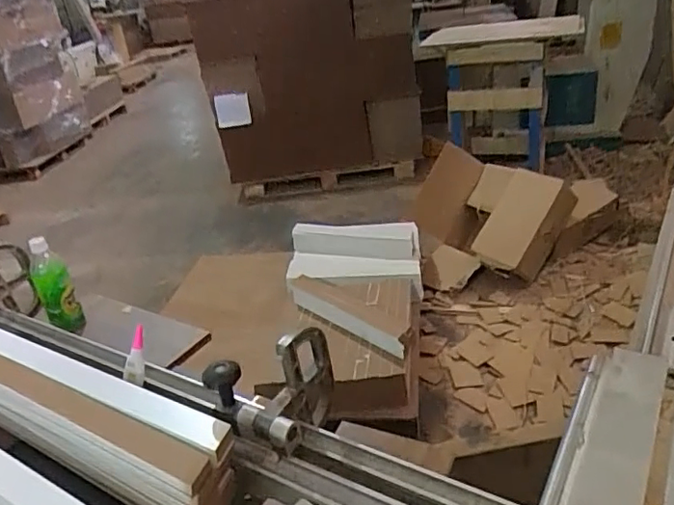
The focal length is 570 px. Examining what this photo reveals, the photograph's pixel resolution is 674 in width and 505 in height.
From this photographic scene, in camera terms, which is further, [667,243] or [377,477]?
[667,243]

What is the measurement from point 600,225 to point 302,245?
1340 mm

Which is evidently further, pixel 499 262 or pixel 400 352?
pixel 499 262

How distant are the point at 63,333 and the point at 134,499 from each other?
41.0cm

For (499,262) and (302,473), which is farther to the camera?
(499,262)

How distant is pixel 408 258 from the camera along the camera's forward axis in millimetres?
2346

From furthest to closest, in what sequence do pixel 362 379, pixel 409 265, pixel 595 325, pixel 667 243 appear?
1. pixel 409 265
2. pixel 595 325
3. pixel 362 379
4. pixel 667 243

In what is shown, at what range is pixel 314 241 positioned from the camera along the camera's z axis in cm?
270.3

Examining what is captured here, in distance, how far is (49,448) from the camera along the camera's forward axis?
80.1 cm

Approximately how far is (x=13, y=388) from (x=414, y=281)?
1652 mm

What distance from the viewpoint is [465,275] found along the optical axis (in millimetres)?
2463

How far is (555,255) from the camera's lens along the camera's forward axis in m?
2.39

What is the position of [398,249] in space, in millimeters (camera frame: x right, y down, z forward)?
(258, -14, 2373)

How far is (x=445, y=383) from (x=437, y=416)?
0.473 ft

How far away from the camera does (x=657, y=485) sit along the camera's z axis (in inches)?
26.47

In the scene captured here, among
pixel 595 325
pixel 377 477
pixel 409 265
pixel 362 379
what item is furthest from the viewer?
pixel 409 265

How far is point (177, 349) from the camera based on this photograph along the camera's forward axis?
1.16 m

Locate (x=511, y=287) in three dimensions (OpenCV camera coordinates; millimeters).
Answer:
(730, 148, 2377)

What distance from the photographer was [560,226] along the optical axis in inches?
92.64

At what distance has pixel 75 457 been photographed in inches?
29.99

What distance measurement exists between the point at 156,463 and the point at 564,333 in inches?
72.30

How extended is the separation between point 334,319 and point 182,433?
1.36 metres

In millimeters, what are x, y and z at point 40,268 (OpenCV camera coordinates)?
(-598, 32, 1142)
